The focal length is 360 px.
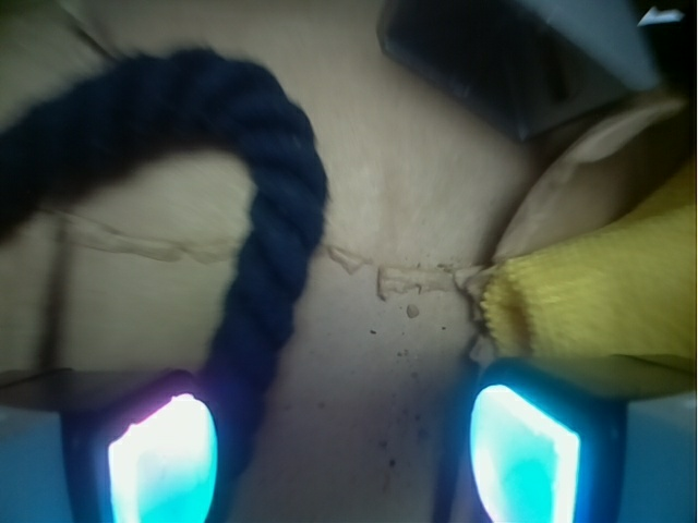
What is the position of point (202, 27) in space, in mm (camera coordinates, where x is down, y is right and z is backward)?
(-71, -38, -102)

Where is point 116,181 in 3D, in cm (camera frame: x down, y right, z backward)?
(-2.4, -6.0, -9.7)

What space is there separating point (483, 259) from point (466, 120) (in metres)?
0.043

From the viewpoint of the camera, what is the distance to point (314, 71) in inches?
4.11

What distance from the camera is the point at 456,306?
0.329ft

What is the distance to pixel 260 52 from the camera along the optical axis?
0.338 ft

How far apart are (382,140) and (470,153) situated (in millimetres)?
27

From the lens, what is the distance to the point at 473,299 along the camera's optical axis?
0.100 metres

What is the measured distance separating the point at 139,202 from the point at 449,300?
0.091m

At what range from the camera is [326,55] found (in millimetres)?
105

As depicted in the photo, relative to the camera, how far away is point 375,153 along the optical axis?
0.343ft

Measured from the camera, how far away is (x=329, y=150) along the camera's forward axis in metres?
0.103

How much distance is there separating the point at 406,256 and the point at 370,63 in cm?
5.9

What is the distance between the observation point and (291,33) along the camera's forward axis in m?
0.105
